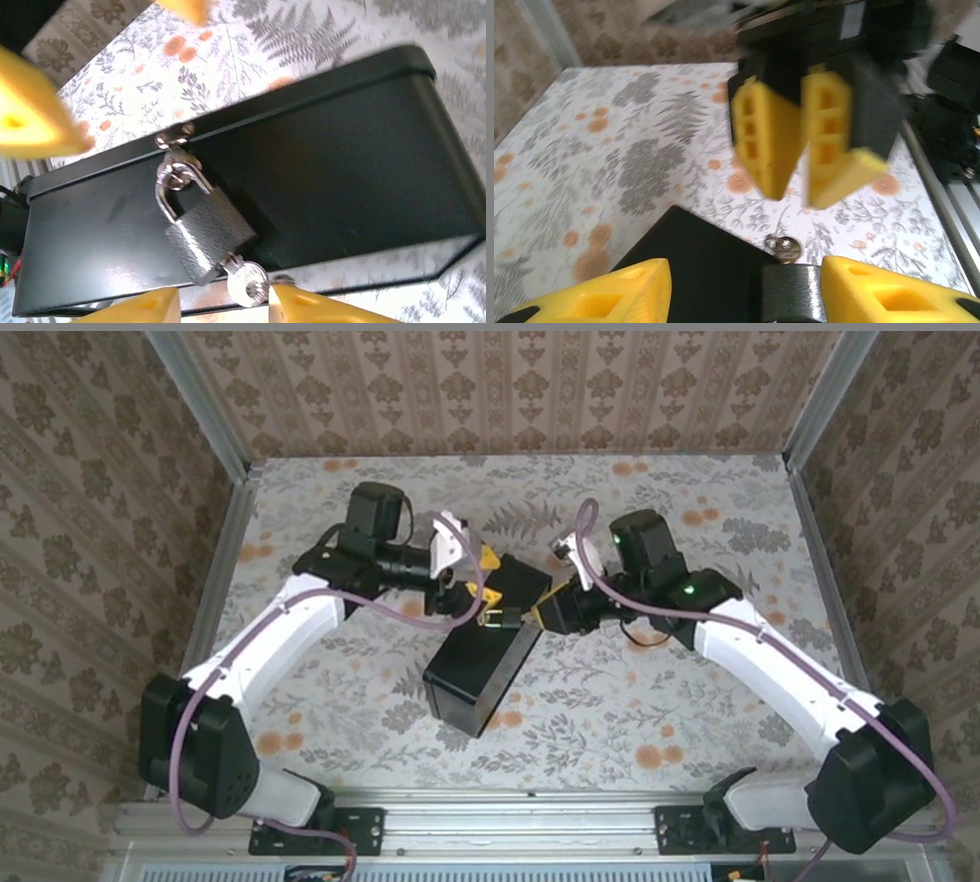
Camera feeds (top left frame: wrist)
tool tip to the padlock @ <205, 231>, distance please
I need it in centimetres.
Roughly 4.1 cm.

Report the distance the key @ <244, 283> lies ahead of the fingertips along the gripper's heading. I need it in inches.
1.0 in along the approach axis.

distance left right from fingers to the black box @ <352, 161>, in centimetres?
Something like 5.2 cm right.

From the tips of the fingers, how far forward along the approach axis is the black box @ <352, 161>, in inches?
Something like 2.0 in.

